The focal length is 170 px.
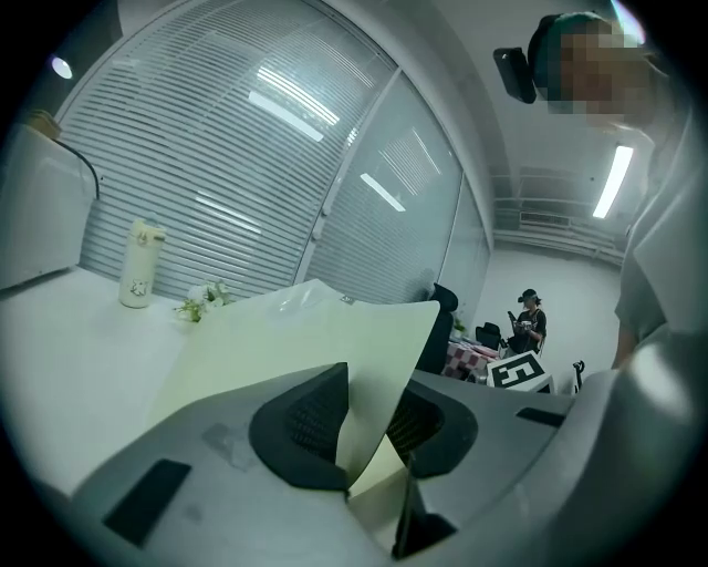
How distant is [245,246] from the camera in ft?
1.46

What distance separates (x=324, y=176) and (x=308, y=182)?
2.90 inches

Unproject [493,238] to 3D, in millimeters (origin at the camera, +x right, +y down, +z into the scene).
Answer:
(2576, -832, 2576)

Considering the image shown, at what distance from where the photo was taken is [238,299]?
460 millimetres

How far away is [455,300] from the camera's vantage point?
1.17 metres

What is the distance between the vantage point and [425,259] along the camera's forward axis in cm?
109.2

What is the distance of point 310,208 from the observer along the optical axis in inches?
21.66

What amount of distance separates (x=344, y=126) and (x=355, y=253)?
1.786 ft

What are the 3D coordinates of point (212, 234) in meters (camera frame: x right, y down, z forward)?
(-0.406, -0.138, 0.379)

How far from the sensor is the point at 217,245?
394mm

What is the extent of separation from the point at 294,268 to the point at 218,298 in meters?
0.28

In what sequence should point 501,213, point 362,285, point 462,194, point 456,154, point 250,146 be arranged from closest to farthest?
point 250,146
point 362,285
point 456,154
point 462,194
point 501,213

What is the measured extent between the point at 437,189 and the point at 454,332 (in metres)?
1.40

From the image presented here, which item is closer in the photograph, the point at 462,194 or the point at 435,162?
the point at 435,162

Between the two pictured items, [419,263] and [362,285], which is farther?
[419,263]

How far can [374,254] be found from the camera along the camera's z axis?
2.572ft

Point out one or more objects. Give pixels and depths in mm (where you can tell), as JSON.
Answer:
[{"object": "cream bottle", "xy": [135, 263]}, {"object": "small plant", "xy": [204, 296], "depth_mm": 297}]

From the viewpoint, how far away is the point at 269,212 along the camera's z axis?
1.540 ft
